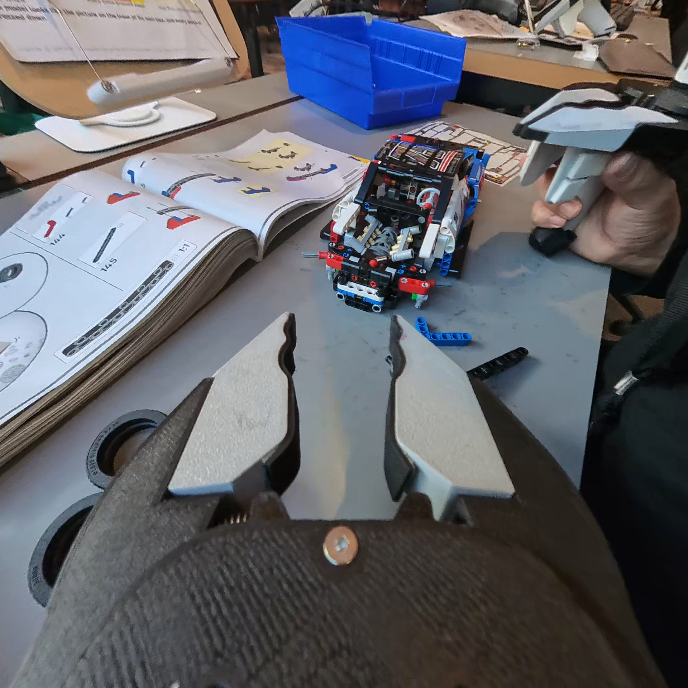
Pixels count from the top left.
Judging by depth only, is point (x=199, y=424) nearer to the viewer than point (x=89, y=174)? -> Yep.
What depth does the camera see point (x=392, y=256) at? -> 9 inches.
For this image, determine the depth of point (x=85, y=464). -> 6 inches.
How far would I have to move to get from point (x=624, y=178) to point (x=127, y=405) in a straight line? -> 15 inches.
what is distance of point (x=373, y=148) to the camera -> 18 inches.
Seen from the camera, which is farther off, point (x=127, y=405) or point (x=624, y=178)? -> Point (x=624, y=178).
